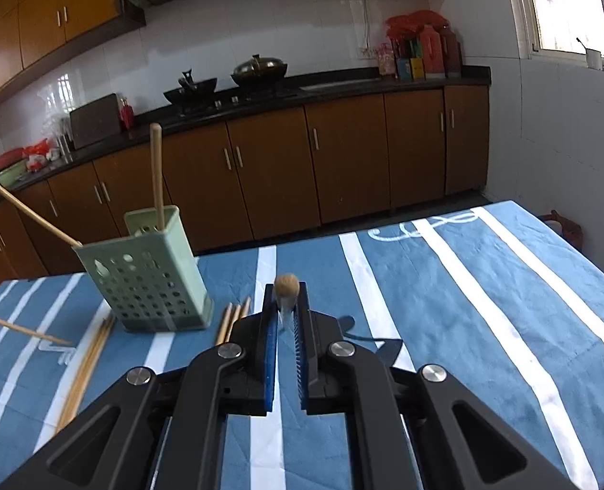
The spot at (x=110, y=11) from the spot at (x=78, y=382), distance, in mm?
1789
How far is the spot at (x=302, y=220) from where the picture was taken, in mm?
1631
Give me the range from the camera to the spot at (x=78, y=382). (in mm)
263
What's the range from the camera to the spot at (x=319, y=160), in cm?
145.7
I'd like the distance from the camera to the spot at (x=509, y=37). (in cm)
100.2
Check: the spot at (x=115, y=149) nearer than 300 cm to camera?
Yes
